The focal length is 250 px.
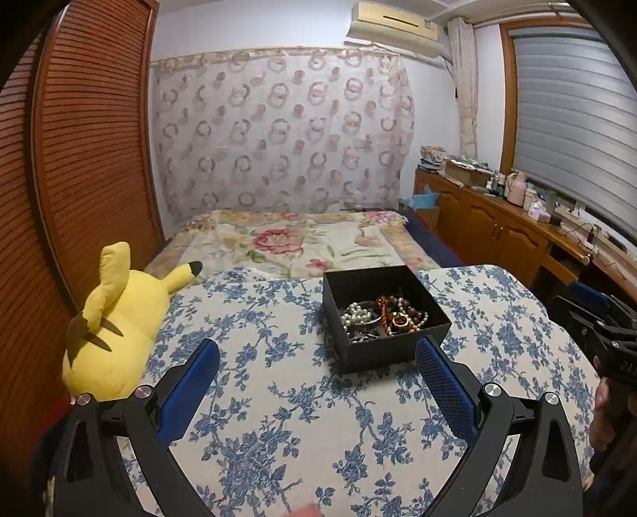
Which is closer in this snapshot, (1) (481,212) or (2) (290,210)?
(1) (481,212)

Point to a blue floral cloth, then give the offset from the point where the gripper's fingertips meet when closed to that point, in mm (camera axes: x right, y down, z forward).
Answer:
(279, 398), offset (-41, 100, 101)

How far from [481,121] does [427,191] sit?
89.9 cm

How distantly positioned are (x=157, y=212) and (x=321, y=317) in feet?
3.941

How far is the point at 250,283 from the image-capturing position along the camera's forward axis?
400mm

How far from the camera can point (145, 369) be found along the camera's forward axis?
0.237 metres

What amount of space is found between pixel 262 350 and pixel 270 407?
0.261ft

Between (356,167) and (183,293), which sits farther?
(356,167)

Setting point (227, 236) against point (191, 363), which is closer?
point (191, 363)

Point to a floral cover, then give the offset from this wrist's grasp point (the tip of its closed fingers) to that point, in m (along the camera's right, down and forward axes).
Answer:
(299, 243), offset (-0.090, -0.167, 1.039)

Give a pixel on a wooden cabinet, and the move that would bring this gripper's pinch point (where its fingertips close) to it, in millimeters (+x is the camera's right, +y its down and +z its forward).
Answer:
(498,239), offset (1153, -237, 1121)

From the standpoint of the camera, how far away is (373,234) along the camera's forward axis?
1.269 metres

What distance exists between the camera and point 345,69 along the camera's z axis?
154.4 centimetres

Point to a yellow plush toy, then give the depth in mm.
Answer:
(116, 322), 407 mm

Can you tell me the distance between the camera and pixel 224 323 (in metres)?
0.320

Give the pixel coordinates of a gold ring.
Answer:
(399, 319)

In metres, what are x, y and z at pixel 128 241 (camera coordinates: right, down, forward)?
(-0.818, -0.128, 0.823)

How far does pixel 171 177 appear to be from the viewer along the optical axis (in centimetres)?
177.6

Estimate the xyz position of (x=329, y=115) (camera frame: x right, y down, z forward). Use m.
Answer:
(0.092, -1.307, 1.766)

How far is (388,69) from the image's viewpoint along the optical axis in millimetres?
1553

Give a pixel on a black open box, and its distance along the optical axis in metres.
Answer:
(382, 350), 0.243 metres

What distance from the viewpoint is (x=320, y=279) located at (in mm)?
414

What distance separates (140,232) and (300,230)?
2.723ft
